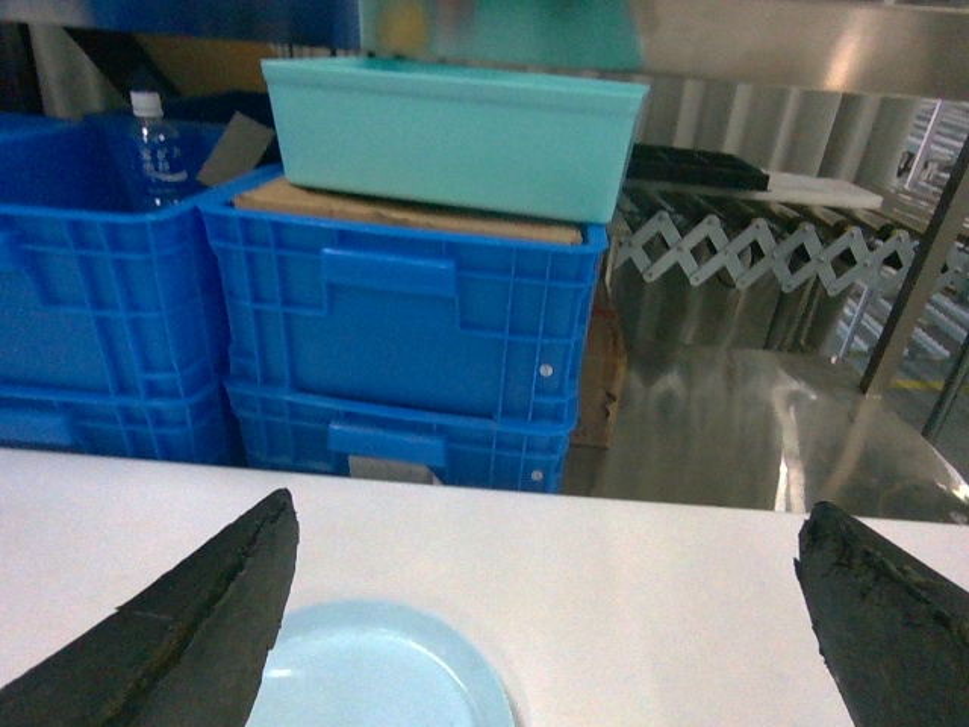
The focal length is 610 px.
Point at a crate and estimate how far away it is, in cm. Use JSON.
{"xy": [300, 432], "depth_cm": 55.3}
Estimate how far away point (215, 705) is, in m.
0.075
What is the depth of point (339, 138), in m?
0.511
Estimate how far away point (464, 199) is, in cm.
51.6
